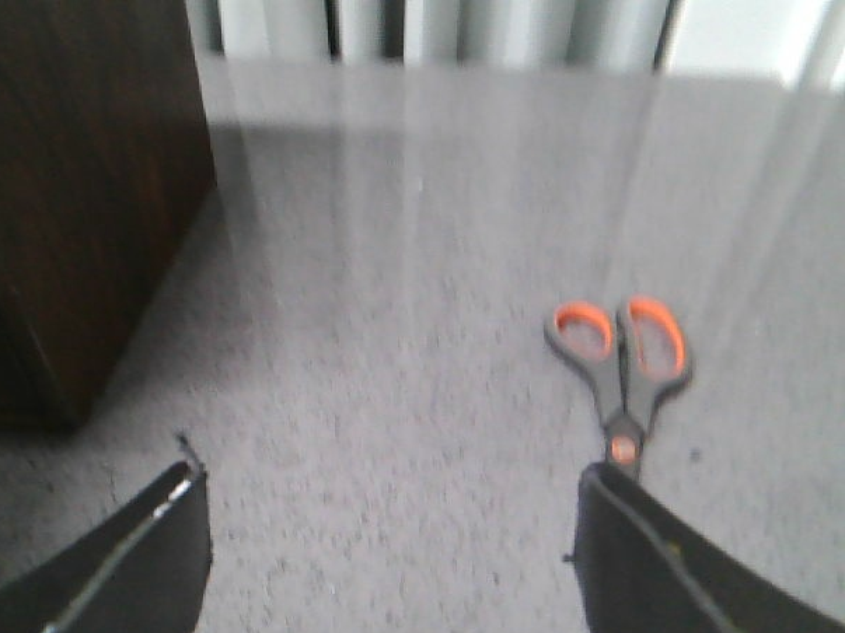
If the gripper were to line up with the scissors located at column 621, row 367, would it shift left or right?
right

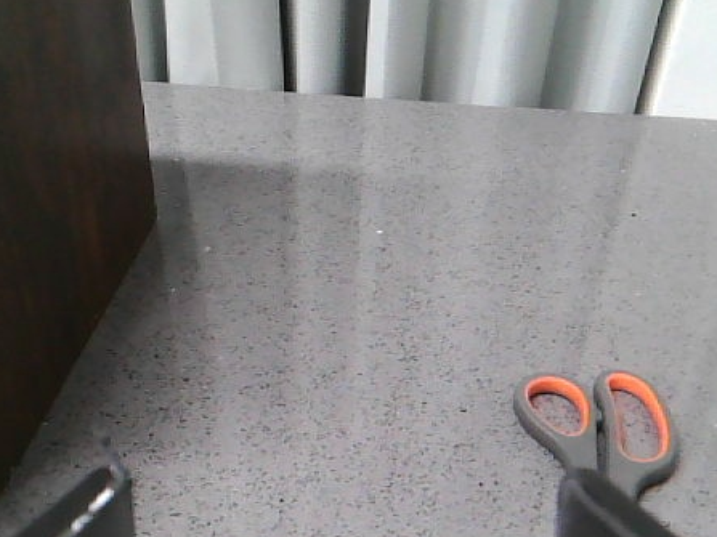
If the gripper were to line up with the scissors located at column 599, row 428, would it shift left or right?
right

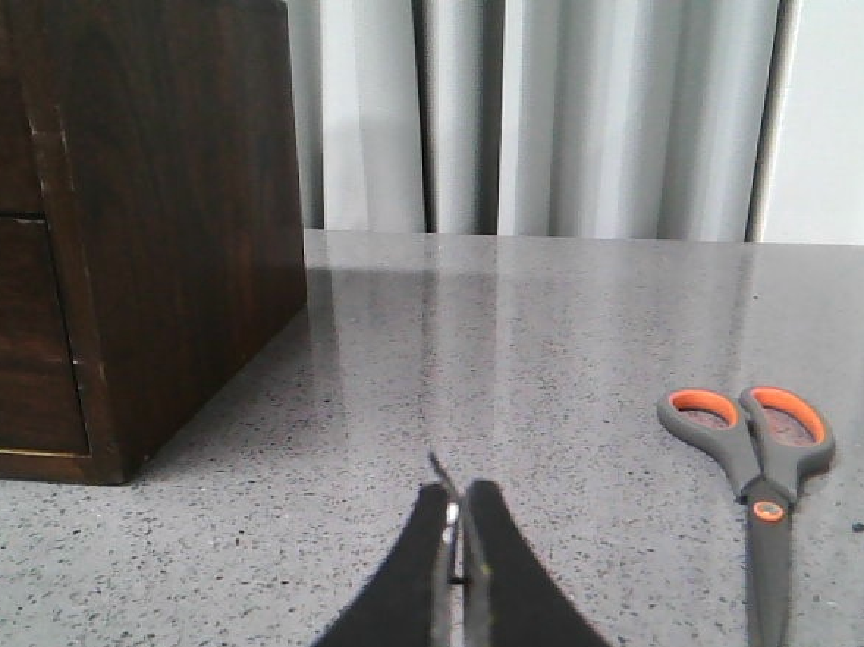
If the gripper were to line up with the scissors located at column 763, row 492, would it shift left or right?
right

